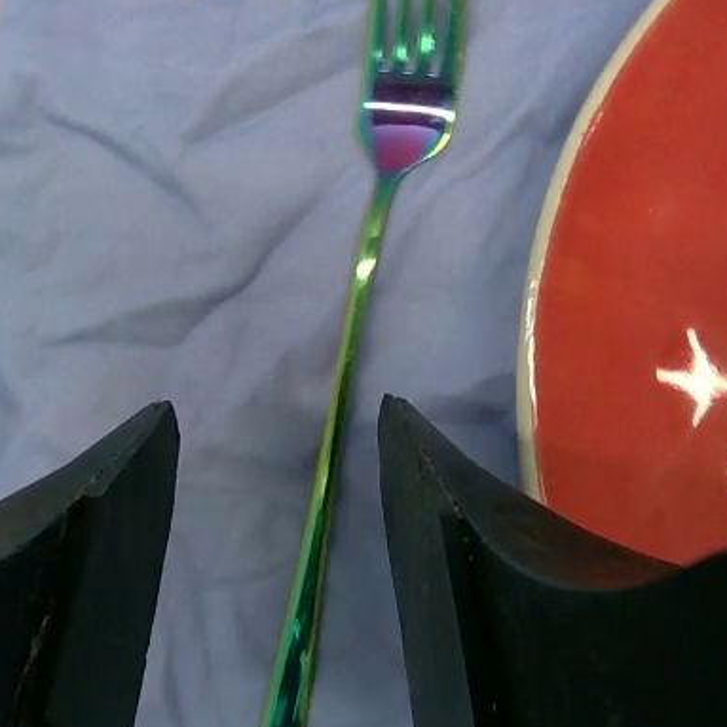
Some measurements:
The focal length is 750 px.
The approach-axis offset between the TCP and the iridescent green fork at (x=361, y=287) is 3.9 centimeters.
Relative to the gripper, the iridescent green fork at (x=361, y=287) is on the right.
